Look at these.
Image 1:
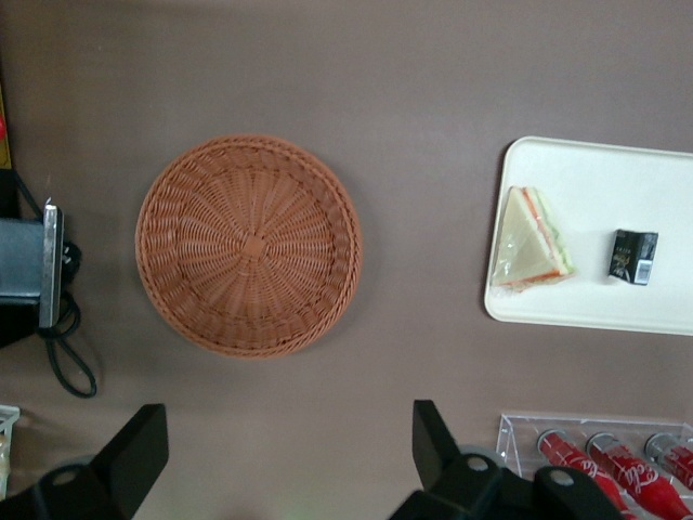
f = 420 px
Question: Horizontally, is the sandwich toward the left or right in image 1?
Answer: Right.

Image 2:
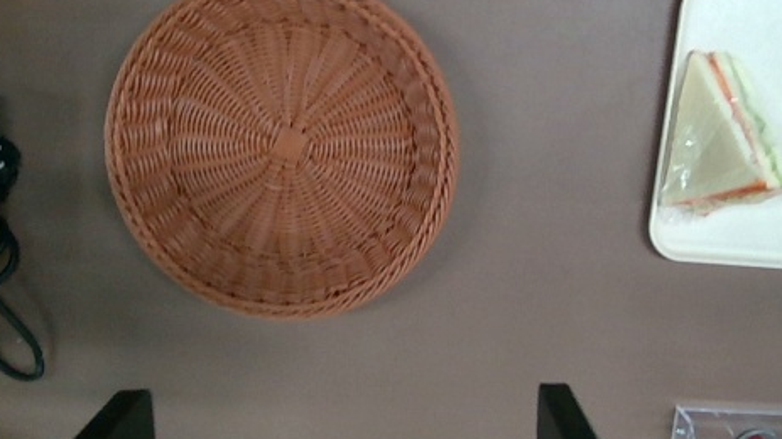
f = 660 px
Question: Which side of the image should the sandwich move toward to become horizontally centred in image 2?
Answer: Left.

